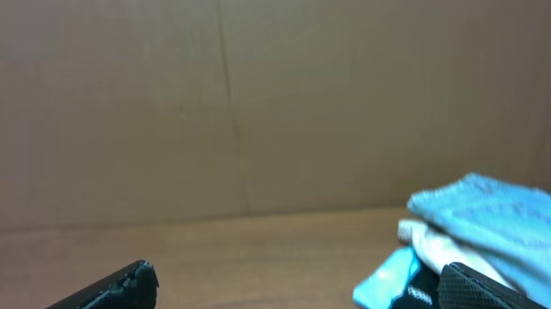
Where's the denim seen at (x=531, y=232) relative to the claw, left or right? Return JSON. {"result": "right"}
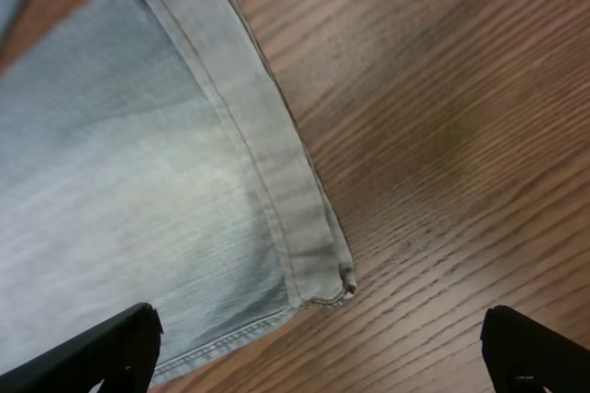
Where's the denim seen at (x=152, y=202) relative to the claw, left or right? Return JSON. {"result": "left"}
